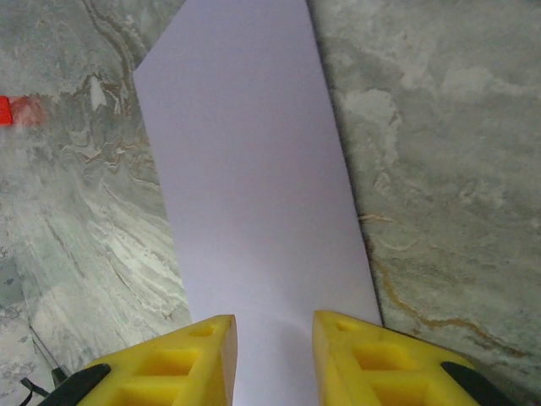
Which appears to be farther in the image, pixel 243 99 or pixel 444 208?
pixel 243 99

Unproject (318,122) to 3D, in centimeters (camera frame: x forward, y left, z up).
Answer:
(8.4, -1.2, 2.1)

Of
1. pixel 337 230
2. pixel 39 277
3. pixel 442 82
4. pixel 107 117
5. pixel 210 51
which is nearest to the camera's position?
pixel 442 82

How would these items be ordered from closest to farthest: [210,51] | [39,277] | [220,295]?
[210,51] < [220,295] < [39,277]

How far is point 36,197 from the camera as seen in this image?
35.0 centimetres

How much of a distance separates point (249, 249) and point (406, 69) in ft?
0.238

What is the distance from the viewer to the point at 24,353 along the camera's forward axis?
0.619 m

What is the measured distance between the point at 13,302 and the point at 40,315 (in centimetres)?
15.7

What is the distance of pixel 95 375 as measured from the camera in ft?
0.200

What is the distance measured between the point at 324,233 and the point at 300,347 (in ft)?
0.137

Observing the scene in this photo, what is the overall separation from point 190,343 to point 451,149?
6.8 centimetres

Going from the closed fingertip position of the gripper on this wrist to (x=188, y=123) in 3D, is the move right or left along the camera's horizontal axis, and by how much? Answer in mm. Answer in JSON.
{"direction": "left", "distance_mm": 33}

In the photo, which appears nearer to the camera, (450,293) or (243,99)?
(450,293)

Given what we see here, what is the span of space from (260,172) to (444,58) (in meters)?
0.057

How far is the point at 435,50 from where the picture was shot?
6.3 centimetres

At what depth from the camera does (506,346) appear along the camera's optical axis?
0.065 meters

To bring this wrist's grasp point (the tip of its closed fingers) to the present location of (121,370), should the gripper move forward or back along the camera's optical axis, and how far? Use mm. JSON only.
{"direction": "back", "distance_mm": 30}

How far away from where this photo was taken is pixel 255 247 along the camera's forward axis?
0.111m

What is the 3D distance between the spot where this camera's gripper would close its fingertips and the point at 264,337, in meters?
0.028

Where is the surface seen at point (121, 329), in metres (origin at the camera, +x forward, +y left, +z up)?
(0.234, 0.107, -0.090)

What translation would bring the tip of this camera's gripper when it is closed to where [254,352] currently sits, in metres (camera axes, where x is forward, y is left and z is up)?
(0.032, 0.008, -0.021)

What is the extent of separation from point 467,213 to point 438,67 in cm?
2.9

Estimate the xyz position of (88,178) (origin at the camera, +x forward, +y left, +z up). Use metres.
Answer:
(0.219, 0.123, 0.017)

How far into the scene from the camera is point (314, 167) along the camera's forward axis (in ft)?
0.287

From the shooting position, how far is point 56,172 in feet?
0.904

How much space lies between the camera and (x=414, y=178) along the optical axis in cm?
7.1
